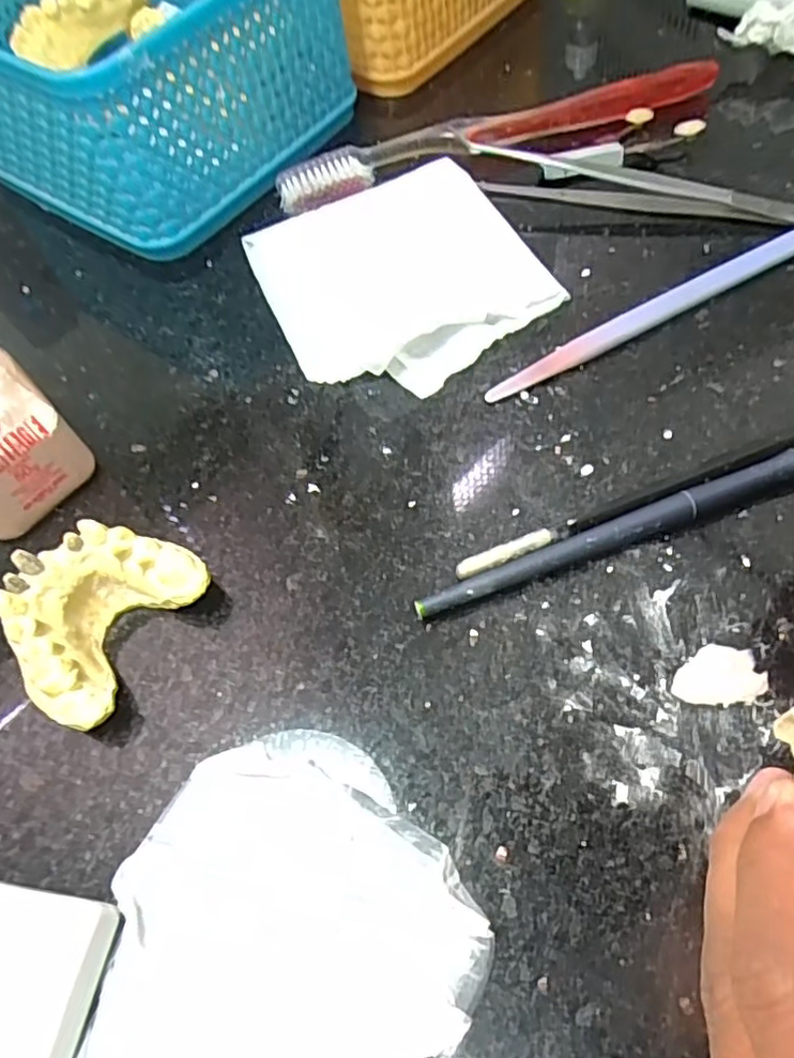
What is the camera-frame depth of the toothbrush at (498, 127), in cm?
26.9
